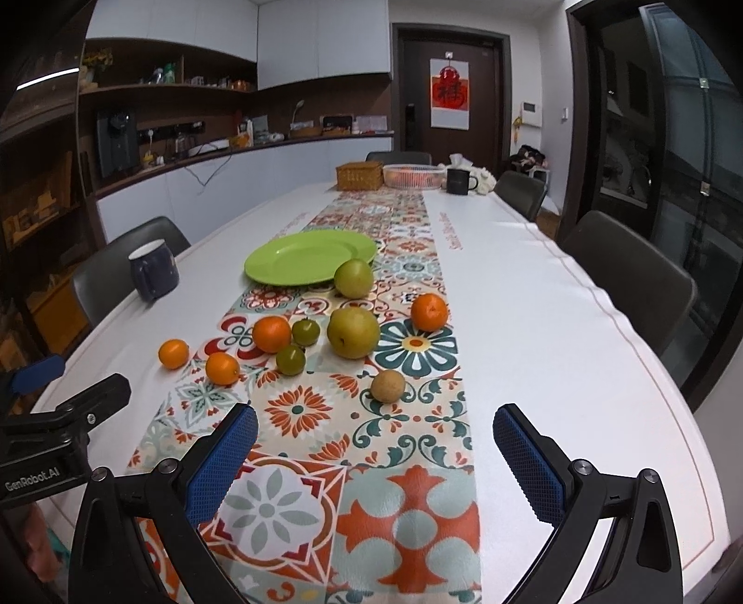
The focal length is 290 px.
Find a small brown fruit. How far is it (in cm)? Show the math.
Location: (386, 384)
Edges: (380, 403), (396, 371)
Span in pixels = sqrt((396 - 380)^2 + (403 - 371)^2) = 36 px
Real span: about 2.9 cm
Depth = focal length * real span / span in pixels = 290 * 2.9 / 36 = 23.4 cm
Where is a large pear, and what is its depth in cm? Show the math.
Location: (353, 332)
Edges: (326, 333), (380, 333)
Span in pixels = 380 - 326 = 54 px
Real span: about 4.9 cm
Depth = focal length * real span / span in pixels = 290 * 4.9 / 54 = 26.3 cm
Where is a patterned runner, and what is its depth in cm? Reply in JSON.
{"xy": [297, 507], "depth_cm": 15.8}
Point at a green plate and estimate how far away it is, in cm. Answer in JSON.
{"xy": [310, 257], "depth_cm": 47.4}
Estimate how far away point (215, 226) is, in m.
1.310
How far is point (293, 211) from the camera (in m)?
0.781
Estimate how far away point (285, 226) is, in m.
0.656
